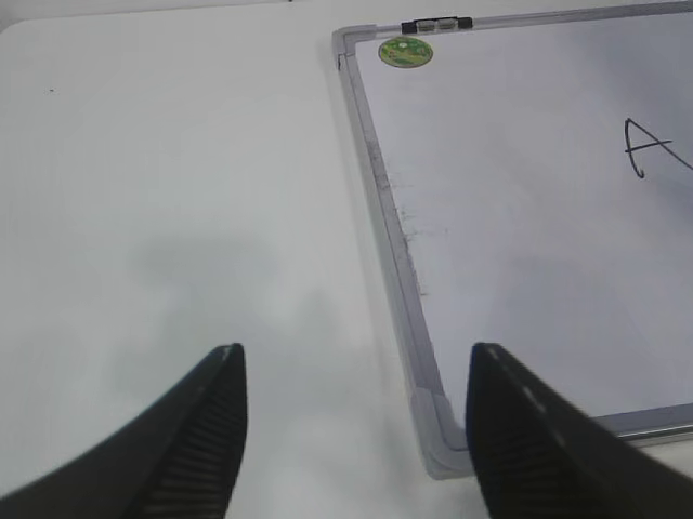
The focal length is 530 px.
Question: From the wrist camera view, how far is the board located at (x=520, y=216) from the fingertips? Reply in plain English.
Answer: The gap between the jaw tips and the board located at (x=520, y=216) is about 31.3 centimetres.

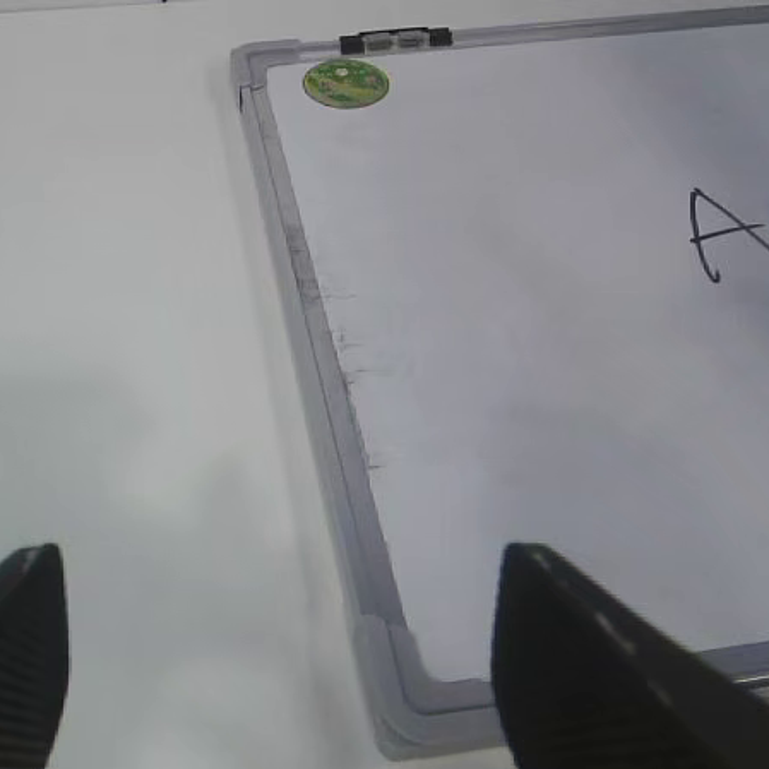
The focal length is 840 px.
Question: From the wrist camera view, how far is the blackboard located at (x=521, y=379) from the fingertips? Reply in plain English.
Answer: The gap between the jaw tips and the blackboard located at (x=521, y=379) is about 29.5 centimetres.

